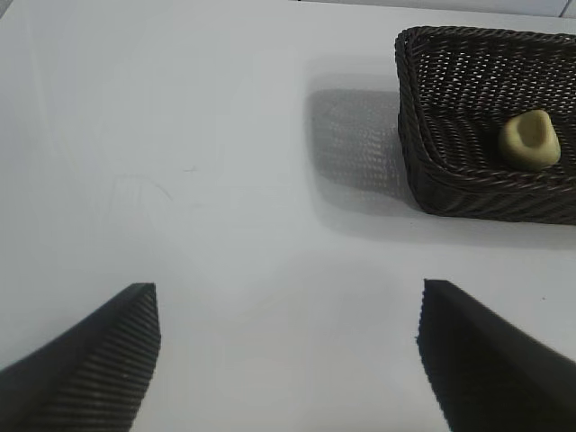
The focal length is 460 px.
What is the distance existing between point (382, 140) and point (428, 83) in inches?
3.08

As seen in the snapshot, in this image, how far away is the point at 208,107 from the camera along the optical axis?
1.686 ft

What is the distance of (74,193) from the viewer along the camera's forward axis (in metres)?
0.43

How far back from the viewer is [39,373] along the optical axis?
0.237ft

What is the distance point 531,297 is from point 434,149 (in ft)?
0.51

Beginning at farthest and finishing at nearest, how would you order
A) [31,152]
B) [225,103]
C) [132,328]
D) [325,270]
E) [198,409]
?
[225,103]
[31,152]
[325,270]
[198,409]
[132,328]

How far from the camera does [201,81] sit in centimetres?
54.0

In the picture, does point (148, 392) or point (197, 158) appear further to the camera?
point (197, 158)

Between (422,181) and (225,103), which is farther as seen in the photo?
(225,103)

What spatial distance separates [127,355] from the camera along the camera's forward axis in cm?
9.4

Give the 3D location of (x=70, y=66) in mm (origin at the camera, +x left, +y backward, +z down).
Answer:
(256, -538, -159)

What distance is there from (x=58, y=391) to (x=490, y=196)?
38.0cm

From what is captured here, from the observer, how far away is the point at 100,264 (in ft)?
1.27

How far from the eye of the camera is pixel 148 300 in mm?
105

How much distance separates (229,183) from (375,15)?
1.187 ft

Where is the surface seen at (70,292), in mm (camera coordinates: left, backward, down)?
(176, -370, 70)

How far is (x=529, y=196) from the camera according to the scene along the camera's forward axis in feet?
1.27

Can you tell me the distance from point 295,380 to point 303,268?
9.3 centimetres

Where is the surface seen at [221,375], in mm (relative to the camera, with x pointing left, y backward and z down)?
(52, -340, 125)

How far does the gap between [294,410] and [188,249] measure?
158mm

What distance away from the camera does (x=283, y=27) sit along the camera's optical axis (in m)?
0.62

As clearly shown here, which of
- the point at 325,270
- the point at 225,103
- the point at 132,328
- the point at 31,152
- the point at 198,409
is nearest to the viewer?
the point at 132,328

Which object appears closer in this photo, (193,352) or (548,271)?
(193,352)
